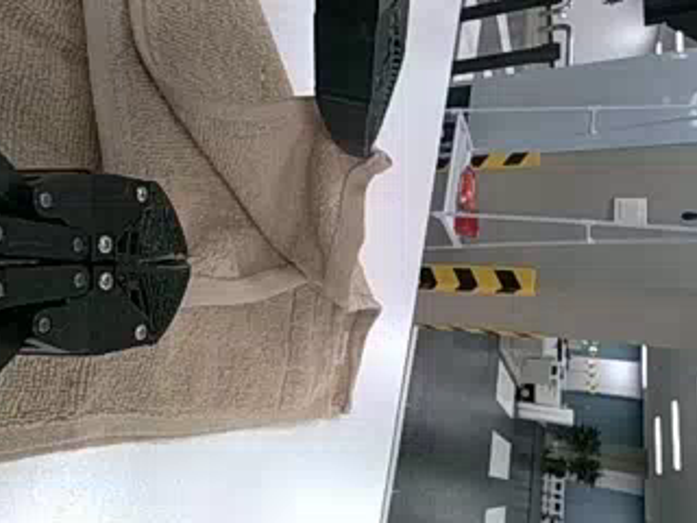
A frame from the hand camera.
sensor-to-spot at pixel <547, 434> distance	42 feet.
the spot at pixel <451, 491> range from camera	14 feet.
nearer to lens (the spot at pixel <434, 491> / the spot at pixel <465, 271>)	The spot at pixel <465, 271>.
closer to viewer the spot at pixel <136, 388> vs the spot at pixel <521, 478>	The spot at pixel <136, 388>.
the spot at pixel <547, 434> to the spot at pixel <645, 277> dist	42 feet.
